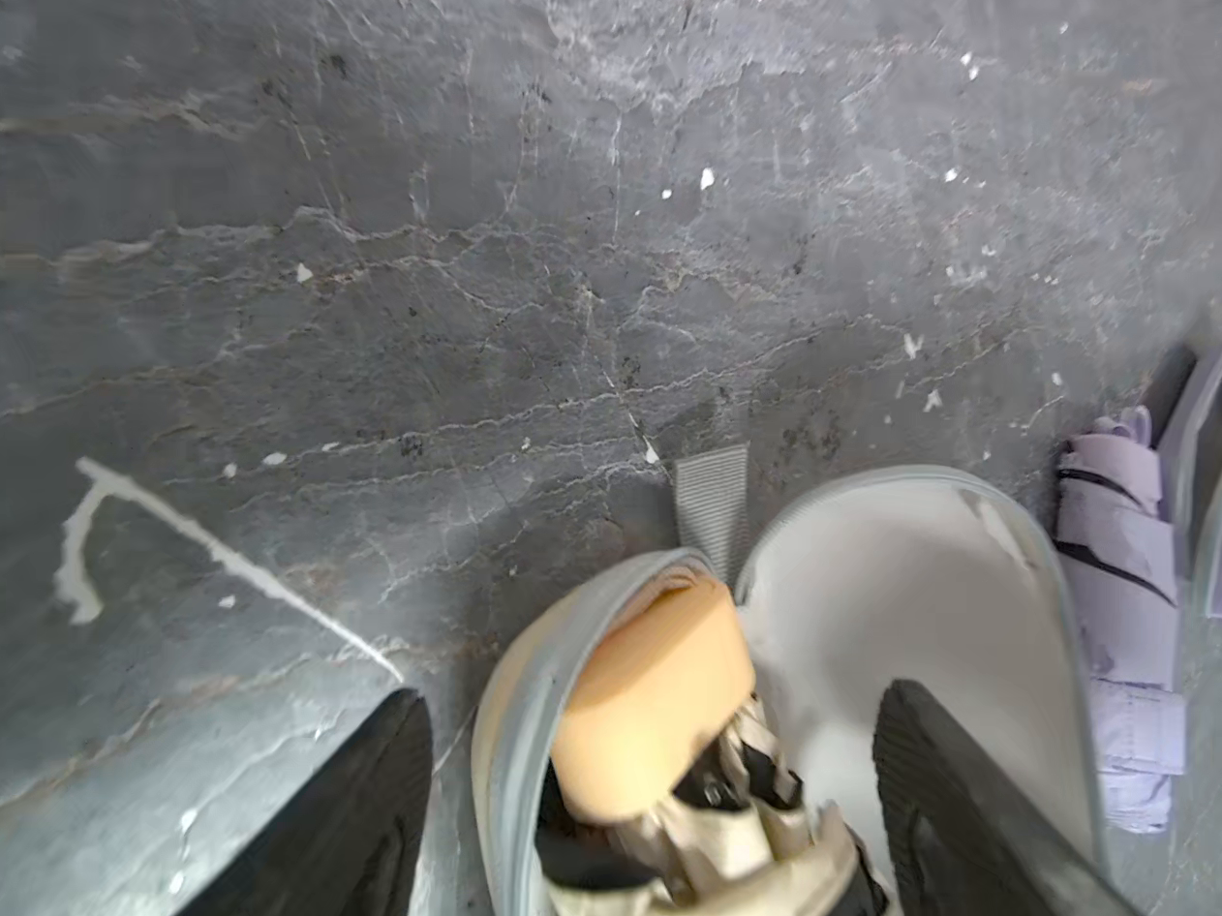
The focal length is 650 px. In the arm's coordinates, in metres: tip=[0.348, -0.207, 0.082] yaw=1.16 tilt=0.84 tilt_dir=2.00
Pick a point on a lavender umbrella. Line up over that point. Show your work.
Lavender umbrella: at (1121, 610)
Where the gripper would land: (540, 664)
Gap right in the image ≈ 0.281 m
Gap up in the image ≈ -0.028 m, after correcting for the viewing angle (in raw pixels, the point is above the landing spot)
Image right, in the arm's axes = (cos(yaw), sin(yaw)) = (cos(1.16), sin(1.16)) = (0.399, 0.917)
Image up, in the arm's axes = (-sin(yaw), cos(yaw)) = (-0.917, 0.399)
Move = gap right × image right + gap up × image up = 0.281 × (0.399, 0.917) + (-0.028) × (-0.917, 0.399) = (0.138, 0.247) m
Goal = tip + move = (0.348, -0.207) + (0.138, 0.247) = (0.486, 0.040) m
Distance to move = √(0.138² + 0.247²) = 0.283 m
Lined up before the move (within 0.02 m)? 0.283 ≥ 0.02, so no
